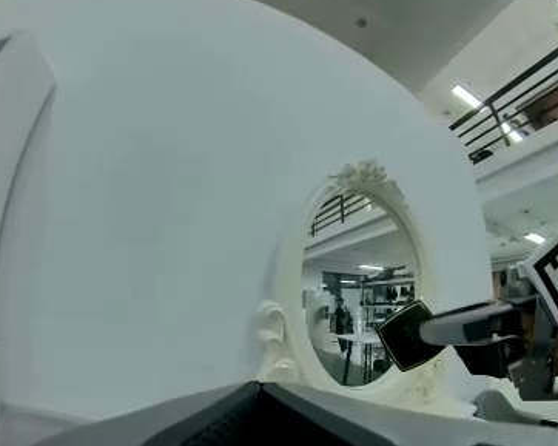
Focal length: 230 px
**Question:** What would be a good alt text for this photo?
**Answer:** A robot's wrist camera view of an ornate oval mirror against a white wall, with a gripper holding a dark, square-ended object in front of it.

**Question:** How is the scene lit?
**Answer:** It is lit by bright white ceiling lights, which give the room a cool, even look.

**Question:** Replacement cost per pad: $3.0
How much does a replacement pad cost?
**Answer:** $3.0 per pad

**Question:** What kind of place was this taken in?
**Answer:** A large indoor workspace with an upper level

**Question:** Distance of the spot at (440, 227) from the lens (metres)?
**Answer:** About 0.853 m

**Question:** Can you tell how far the point seen at (404, 335) is from the camera (metres)?
**Answer:** About 0.229 m

**Question:** I'd like the distance from the camera to the spot at (430, 298). Answer in metres.
**Answer:** About 0.678 m

